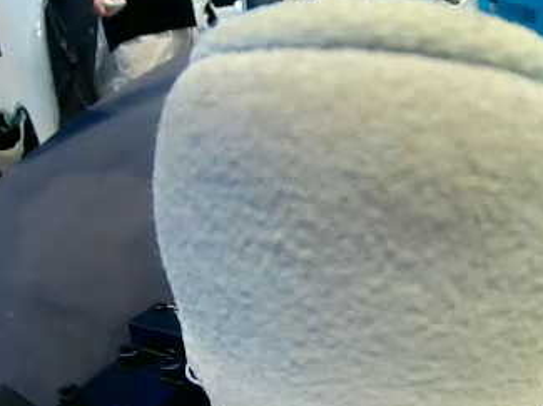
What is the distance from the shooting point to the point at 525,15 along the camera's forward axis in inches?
11.44

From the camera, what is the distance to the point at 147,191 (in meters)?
0.26

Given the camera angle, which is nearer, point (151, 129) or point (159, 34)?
point (151, 129)

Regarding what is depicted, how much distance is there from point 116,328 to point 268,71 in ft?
0.53

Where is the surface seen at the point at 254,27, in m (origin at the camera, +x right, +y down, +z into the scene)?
(-0.003, -0.023, 0.044)

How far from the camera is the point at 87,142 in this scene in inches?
14.86

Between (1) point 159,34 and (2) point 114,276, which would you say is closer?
(2) point 114,276

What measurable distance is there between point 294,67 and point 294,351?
0.126 feet

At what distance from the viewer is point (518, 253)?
0.04 m

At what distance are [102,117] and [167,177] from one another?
0.47 m

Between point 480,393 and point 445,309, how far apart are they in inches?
0.73

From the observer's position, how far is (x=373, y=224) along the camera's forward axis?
40 mm

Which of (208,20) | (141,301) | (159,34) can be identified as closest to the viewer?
(141,301)

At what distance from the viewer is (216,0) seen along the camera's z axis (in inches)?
151.97

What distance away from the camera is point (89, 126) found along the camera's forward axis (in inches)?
16.91

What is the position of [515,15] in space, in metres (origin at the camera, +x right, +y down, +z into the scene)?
(0.299, -0.242, 0.322)

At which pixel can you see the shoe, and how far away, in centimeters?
[378,251], 4.0 centimeters

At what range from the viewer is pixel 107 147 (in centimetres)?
35.0
